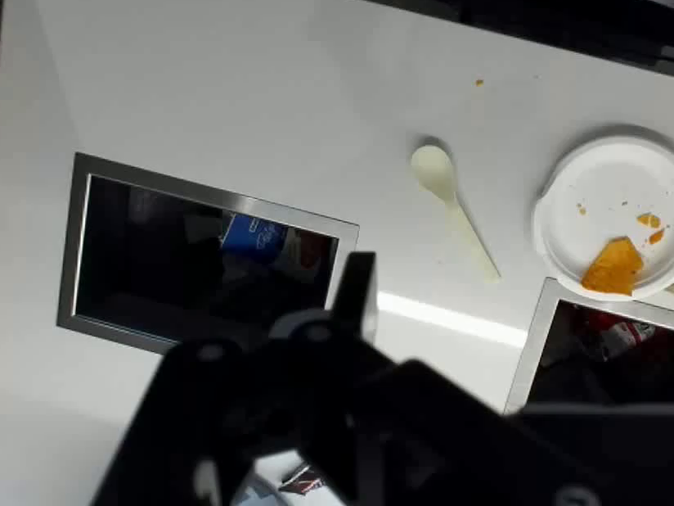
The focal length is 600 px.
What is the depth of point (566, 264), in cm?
55.4
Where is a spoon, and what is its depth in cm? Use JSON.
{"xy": [431, 163], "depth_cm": 54.5}
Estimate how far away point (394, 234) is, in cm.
56.9
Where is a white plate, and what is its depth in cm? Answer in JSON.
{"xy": [620, 179], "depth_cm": 53.9}
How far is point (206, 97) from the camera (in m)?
0.561
